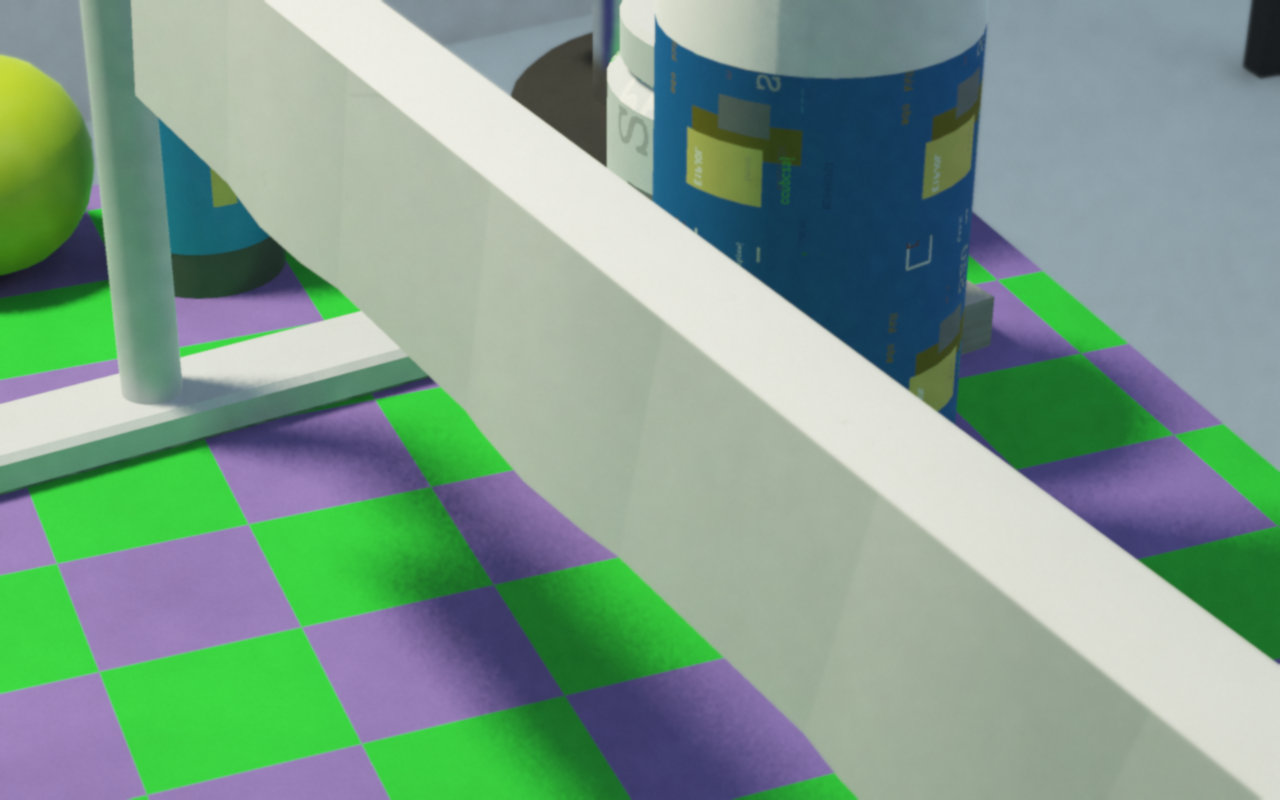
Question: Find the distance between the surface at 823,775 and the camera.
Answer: 59.5 cm.

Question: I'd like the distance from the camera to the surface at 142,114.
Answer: Close to 67.3 cm.

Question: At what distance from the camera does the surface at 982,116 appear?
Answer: Somewhere near 324.0 cm.

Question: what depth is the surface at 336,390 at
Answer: Maybe 73.5 cm.

